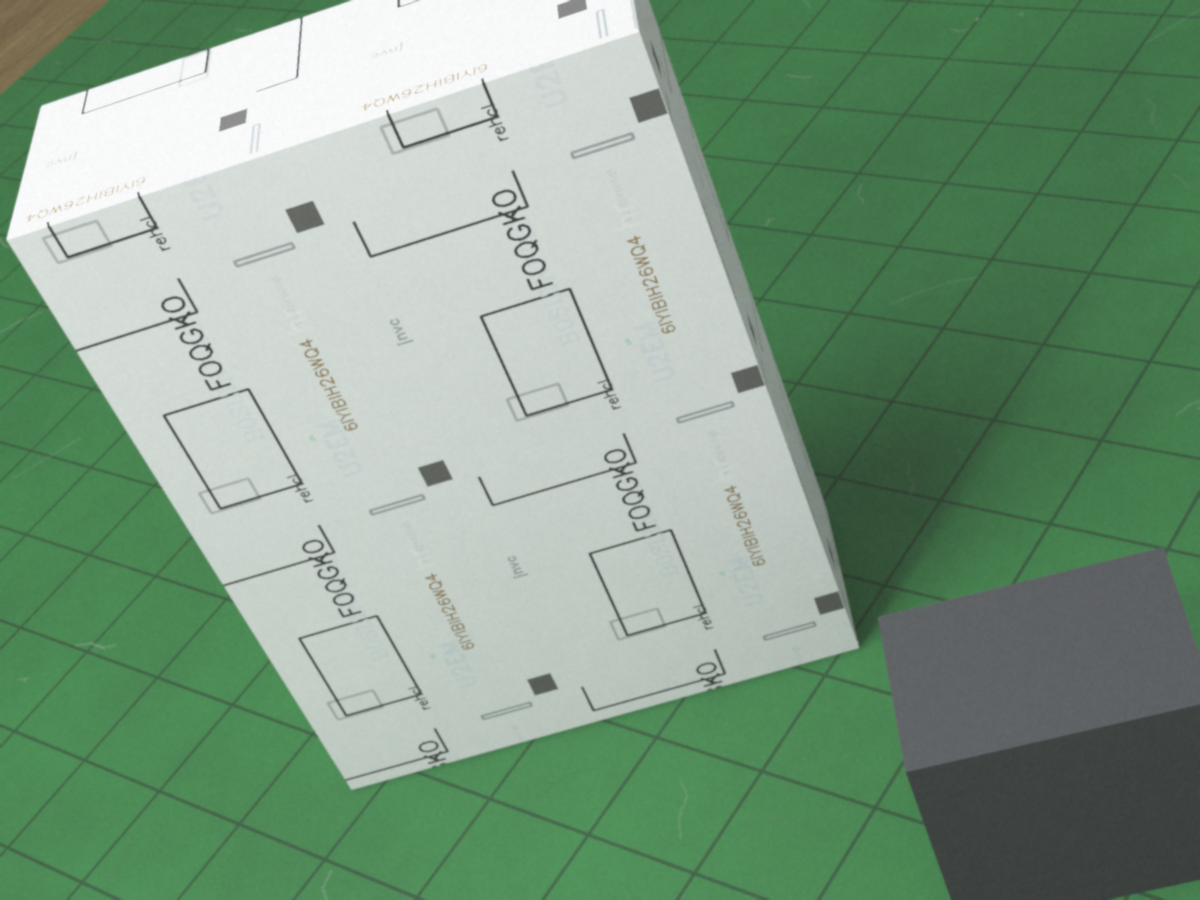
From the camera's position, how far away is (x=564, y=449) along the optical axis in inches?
21.20

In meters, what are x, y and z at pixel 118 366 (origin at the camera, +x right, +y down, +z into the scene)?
(-0.118, -0.020, 0.512)

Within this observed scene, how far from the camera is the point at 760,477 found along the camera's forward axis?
549 millimetres

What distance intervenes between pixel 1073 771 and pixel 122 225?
25.2cm

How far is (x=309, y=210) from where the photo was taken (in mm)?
487

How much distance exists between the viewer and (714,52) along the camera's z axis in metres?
0.86

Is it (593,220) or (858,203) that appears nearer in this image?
(593,220)

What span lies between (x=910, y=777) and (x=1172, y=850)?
0.07 m

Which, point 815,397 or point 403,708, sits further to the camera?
point 815,397

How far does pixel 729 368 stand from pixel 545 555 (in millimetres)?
77

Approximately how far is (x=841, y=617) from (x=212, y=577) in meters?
0.24

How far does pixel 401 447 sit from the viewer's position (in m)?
0.53

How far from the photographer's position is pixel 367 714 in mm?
596

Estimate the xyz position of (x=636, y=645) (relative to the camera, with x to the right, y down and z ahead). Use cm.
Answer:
(1.0, 5.5, 58.6)

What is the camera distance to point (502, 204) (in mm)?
490

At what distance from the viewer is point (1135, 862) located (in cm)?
49.9

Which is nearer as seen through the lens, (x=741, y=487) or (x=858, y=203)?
(x=741, y=487)

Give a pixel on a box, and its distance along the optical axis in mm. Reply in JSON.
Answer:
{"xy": [443, 367], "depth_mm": 519}
